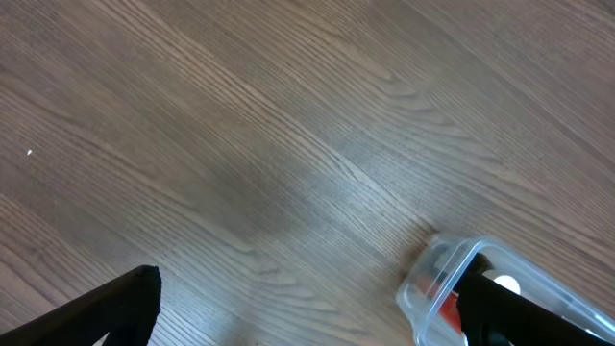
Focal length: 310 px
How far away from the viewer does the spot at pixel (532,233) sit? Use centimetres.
That's 41.3 centimetres.
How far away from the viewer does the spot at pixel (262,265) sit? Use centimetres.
That's 39.1 centimetres.
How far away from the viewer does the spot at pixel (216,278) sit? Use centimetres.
That's 38.8 centimetres.
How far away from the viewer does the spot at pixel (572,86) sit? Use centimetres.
That's 41.6 centimetres.
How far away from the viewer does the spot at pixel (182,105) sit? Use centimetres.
That's 38.4 centimetres.
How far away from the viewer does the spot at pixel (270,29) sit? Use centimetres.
That's 39.1 centimetres.
